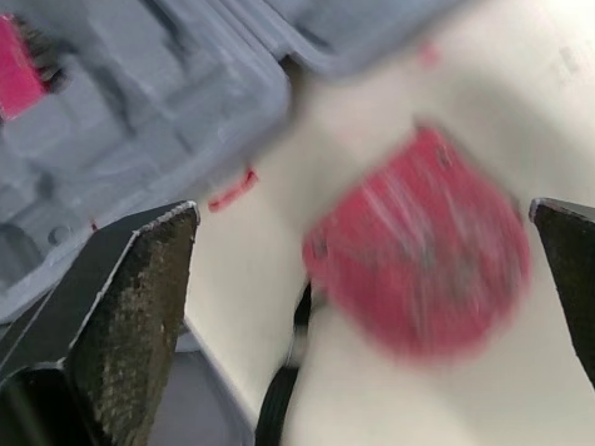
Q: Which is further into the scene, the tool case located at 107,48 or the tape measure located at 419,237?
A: The tool case.
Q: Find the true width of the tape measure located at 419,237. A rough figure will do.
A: About 2 inches.
